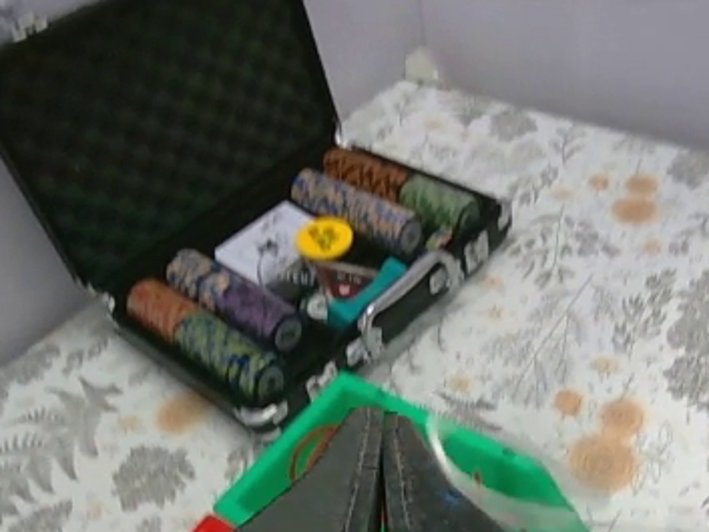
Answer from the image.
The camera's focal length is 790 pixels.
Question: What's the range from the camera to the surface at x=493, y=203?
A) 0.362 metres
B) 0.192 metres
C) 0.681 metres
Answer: C

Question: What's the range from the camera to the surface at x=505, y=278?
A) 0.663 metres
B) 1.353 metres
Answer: A

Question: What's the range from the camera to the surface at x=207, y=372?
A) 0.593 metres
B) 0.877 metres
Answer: A

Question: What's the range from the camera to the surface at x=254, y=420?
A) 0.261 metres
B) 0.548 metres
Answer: B

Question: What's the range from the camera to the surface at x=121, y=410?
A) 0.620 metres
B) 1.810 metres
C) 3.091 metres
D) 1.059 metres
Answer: A

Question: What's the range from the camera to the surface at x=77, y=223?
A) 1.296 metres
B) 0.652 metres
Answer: B

